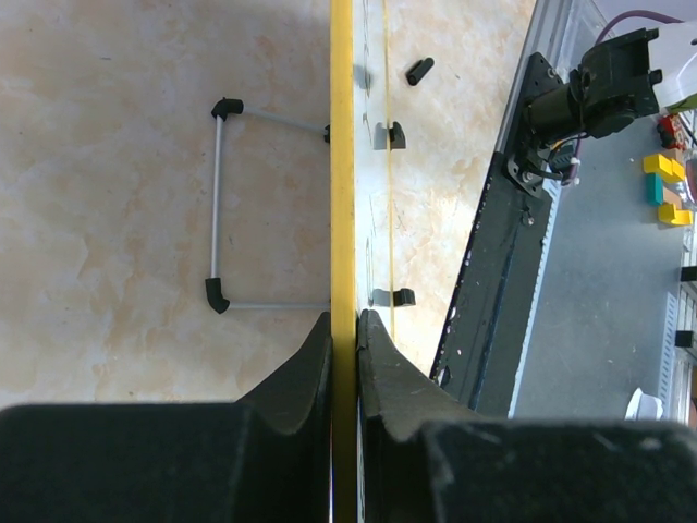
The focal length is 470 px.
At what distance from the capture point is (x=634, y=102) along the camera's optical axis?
47.2cm

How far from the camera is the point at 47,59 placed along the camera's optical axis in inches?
11.32

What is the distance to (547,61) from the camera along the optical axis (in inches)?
24.75

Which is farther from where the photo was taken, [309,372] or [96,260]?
[96,260]

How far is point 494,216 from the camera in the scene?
535mm

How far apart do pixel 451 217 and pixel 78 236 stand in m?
0.344

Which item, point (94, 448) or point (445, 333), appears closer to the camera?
point (94, 448)

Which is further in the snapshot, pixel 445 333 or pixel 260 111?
pixel 445 333

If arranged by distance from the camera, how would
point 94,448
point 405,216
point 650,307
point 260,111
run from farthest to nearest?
point 650,307, point 405,216, point 260,111, point 94,448

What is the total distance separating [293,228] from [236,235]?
49 mm

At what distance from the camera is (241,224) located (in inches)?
13.82

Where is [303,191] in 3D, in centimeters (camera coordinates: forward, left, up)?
(38.6, 3.7, 5.7)

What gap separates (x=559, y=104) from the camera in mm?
541

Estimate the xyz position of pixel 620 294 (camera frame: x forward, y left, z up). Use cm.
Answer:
(69.1, -40.2, -4.9)

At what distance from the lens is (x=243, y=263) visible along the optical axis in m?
0.348

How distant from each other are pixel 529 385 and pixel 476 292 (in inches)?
5.27

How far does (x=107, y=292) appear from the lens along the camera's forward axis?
0.963ft

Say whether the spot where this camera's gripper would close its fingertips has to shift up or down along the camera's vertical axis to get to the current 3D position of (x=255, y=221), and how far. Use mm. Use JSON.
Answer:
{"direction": "up", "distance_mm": 49}

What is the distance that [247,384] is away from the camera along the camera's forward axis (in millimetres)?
341

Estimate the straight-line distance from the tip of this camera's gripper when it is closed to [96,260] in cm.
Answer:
21.3

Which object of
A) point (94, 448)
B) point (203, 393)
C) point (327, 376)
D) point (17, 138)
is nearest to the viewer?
point (94, 448)

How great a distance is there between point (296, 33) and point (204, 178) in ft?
0.525

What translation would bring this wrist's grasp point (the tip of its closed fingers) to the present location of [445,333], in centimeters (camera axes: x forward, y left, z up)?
(32.1, -9.7, -5.3)

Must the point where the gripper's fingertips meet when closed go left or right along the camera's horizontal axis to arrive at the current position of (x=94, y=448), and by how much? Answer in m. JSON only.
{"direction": "left", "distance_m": 0.018}

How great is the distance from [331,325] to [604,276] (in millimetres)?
663

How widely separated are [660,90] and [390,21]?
273 mm

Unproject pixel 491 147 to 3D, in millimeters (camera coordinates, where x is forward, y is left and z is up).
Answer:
(551, -168, 134)
